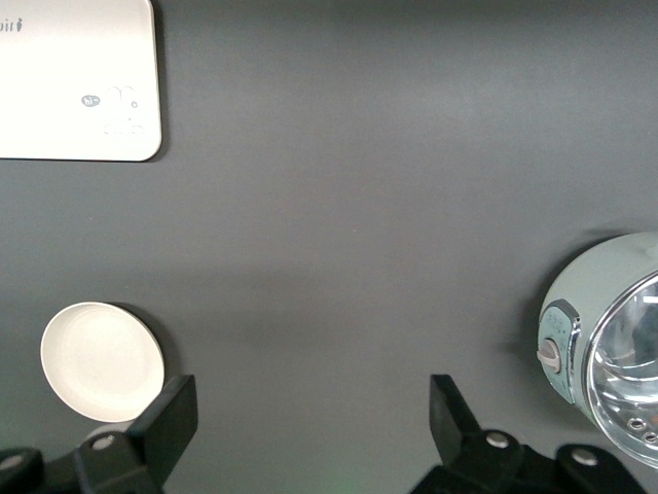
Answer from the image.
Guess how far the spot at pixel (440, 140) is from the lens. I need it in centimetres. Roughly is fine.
51 cm.
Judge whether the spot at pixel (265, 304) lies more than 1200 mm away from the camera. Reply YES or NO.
NO.
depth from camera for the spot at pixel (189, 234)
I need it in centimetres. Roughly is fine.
57 cm.
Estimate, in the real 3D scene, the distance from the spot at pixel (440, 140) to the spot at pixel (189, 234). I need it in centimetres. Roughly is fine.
37 cm.
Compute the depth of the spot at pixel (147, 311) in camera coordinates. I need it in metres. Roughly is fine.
0.60 m.
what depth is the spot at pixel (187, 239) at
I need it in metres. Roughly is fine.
0.57 m.
